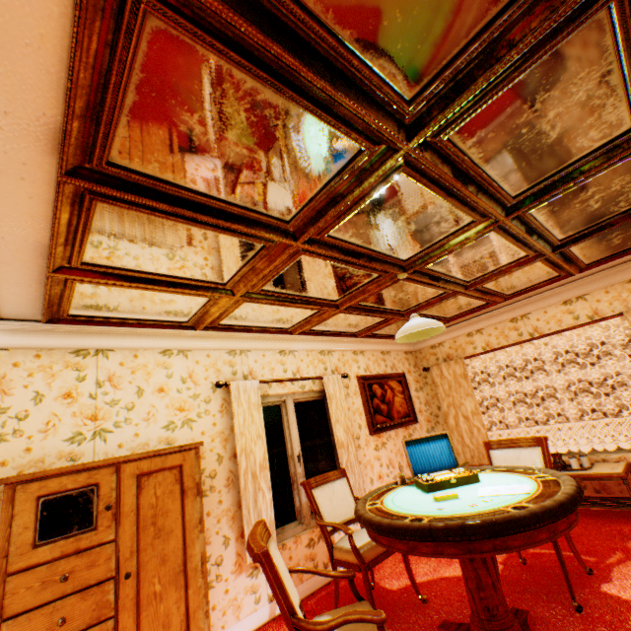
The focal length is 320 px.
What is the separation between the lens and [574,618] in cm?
252

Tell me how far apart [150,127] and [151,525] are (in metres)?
2.72

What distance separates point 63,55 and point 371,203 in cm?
165

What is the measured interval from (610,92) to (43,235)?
129 inches

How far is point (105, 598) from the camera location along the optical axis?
2129mm

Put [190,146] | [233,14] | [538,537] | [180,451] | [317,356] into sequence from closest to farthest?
[233,14] < [190,146] < [538,537] < [180,451] < [317,356]

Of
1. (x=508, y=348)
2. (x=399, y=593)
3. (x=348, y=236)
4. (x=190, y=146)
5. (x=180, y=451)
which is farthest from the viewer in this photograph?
(x=508, y=348)

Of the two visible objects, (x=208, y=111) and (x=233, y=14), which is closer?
(x=233, y=14)

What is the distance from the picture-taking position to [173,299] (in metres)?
2.96

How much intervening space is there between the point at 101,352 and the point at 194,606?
239 cm

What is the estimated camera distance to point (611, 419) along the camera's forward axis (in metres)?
38.0

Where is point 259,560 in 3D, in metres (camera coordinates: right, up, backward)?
(-0.29, -1.29, -1.66)

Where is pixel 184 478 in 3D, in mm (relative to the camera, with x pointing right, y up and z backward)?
(-1112, -1389, -2686)

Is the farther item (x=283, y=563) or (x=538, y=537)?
(x=283, y=563)

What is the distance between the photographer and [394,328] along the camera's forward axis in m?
5.67

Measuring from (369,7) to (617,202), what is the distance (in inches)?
118

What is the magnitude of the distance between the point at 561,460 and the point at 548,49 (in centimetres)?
524

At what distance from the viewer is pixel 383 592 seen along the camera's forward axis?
11.3ft

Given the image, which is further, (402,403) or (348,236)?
(402,403)

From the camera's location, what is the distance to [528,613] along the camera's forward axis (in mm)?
2459

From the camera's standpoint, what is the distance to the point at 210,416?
3.69m

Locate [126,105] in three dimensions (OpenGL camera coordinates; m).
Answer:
(-0.76, 0.85, -1.27)

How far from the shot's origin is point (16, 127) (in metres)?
1.30
